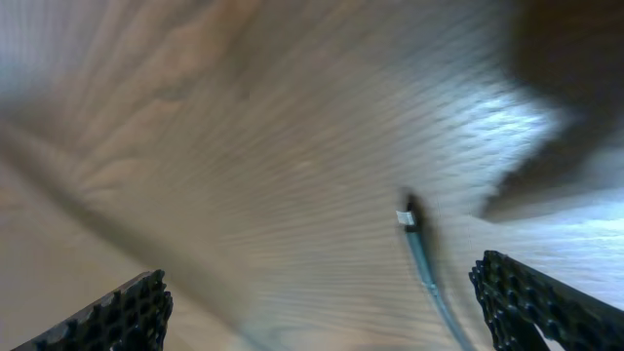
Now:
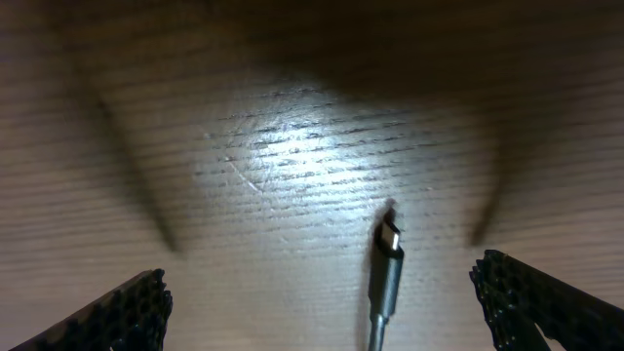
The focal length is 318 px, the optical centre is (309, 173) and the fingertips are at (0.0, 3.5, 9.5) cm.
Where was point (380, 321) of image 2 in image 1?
[425, 287]
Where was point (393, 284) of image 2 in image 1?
[423, 256]
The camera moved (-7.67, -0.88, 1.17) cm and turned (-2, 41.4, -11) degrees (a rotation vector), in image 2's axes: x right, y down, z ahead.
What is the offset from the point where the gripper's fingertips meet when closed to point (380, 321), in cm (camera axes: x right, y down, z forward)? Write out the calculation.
Match in image 1: (425, 287)
Lens distortion: small
Without the rotation = (425, 287) rotated by (2, -41.4, 11) degrees = (162, 275)
Disparity in x = 162 - 380 = -218 px
Pixels from centre = 162 - 309 = -147 px
Depth = (focal length · move right - pixels from centre · move ahead) / disparity = (318 · (-7.67) - (-147) · 1.17) / (-218) = (-2439.06 - (-171.99)) / (-218) = -2267.07 / (-218) = 10.4 cm
Right of the camera = (x - centre x) · depth / focal length = (380 - 309) · 10.4 / 318 = 2.3 cm
Down from the camera = (y - centre y) · depth / focal length = (321 - 173) · 10.4 / 318 = 4.8 cm
Offset = (right, down, depth) - fingertips = (2.3, 4.8, 10.4) - (0.0, 3.5, 9.5) = (2.3, 1.3, 0.9) cm
If I closed now, would that point be between the fingertips? maybe
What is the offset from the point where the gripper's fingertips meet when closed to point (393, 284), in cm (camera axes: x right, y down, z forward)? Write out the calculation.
Match in image 1: (423, 256)
Lens distortion: small
Without the rotation = (423, 256) rotated by (2, -41.4, 11) degrees = (166, 243)
Disparity in x = 166 - 393 = -227 px
Pixels from centre = 166 - 309 = -143 px
Depth = (focal length · move right - pixels from centre · move ahead) / disparity = (318 · (-7.67) - (-143) · 1.17) / (-227) = (-2439.06 - (-167.31)) / (-227) = -2271.75 / (-227) = 10.0 cm
Right of the camera = (x - centre x) · depth / focal length = (393 - 309) · 10.0 / 318 = 2.6 cm
Down from the camera = (y - centre y) · depth / focal length = (284 - 173) · 10.0 / 318 = 3.5 cm
Offset = (right, down, depth) - fingertips = (2.6, 3.5, 10.0) - (0.0, 3.5, 9.5) = (2.6, 0.0, 0.5) cm
If I closed now, would that point be between the fingertips? maybe
